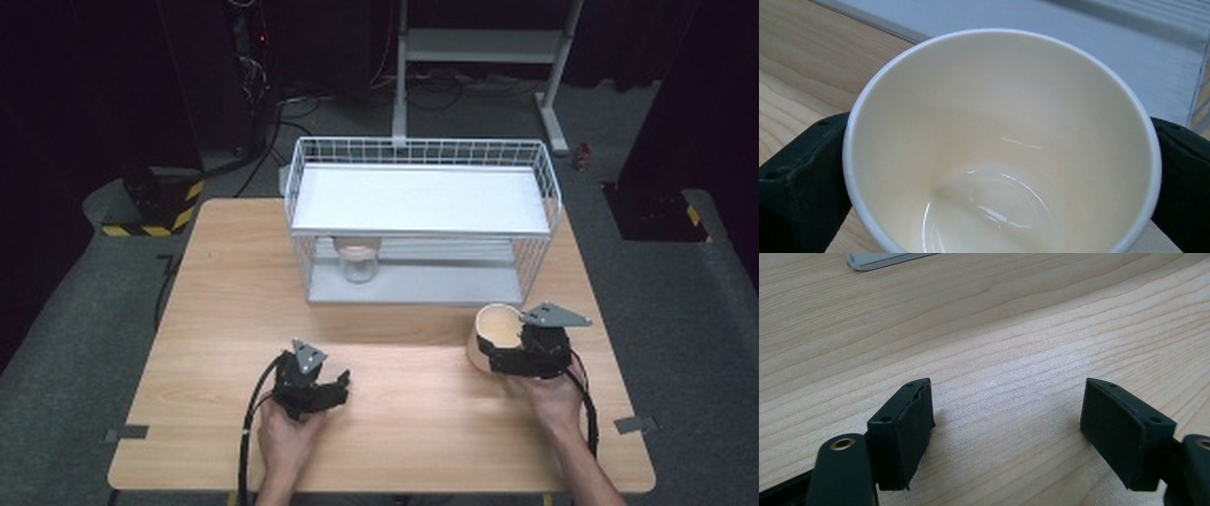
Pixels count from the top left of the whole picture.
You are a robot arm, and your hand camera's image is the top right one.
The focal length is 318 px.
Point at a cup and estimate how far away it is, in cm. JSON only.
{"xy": [1002, 163], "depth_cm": 14.3}
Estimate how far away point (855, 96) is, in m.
0.212
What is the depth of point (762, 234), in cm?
6.3
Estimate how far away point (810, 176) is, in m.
0.068
